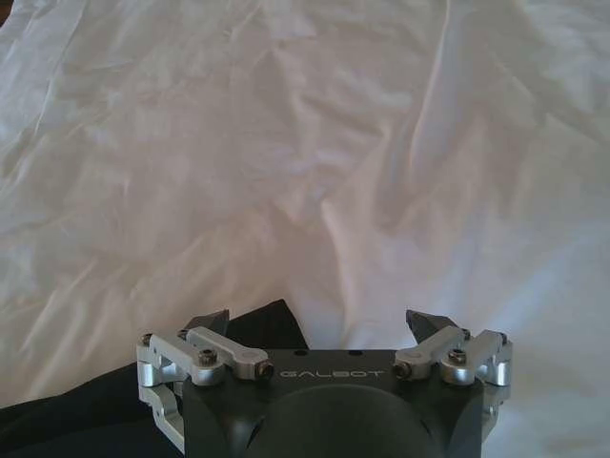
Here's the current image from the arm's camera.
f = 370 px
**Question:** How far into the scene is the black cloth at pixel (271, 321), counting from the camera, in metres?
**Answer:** 0.270 m

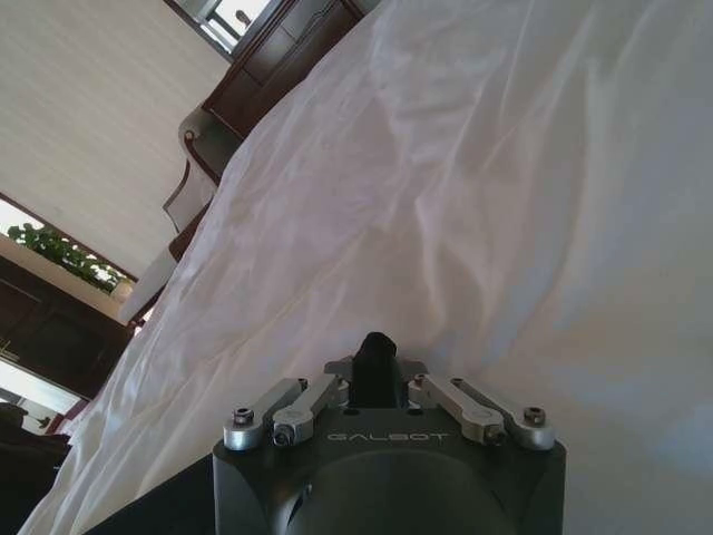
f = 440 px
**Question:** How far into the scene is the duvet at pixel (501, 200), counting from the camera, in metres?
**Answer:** 0.239 m

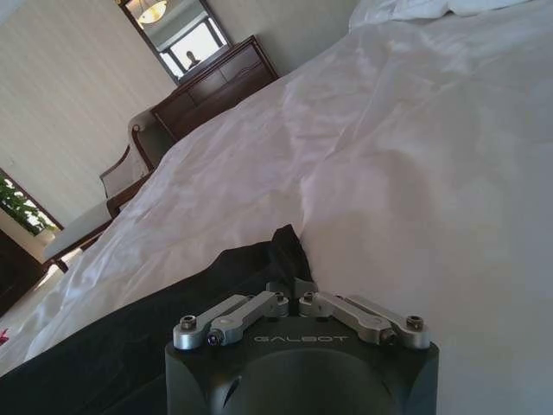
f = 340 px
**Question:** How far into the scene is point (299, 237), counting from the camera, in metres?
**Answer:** 0.368 m

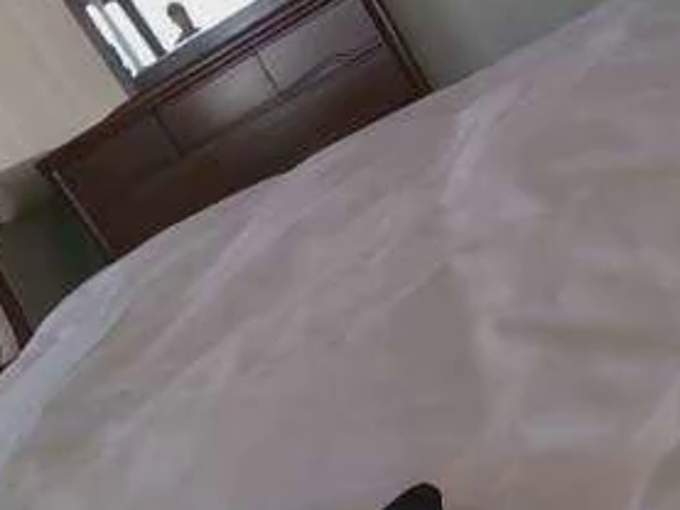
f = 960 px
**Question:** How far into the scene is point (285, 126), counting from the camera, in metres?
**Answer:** 3.018 m

